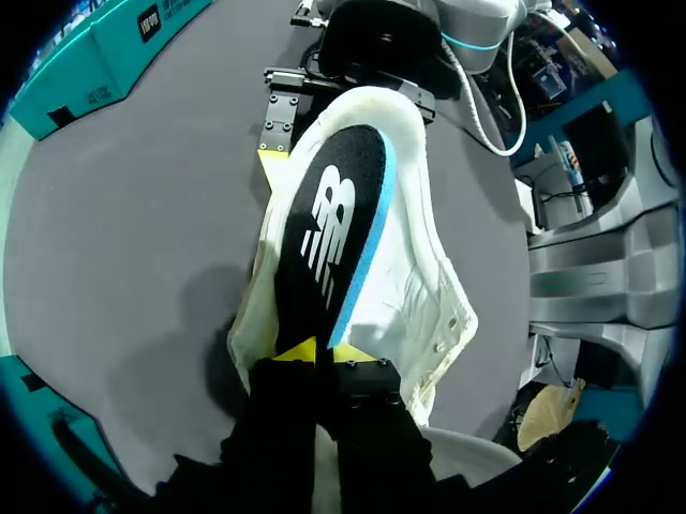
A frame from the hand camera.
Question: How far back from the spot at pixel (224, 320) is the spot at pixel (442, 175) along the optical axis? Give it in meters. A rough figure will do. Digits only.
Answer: 0.08

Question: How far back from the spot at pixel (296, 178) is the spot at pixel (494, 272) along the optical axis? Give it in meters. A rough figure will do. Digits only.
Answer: 0.10

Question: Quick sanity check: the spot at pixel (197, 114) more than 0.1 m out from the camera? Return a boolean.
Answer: true

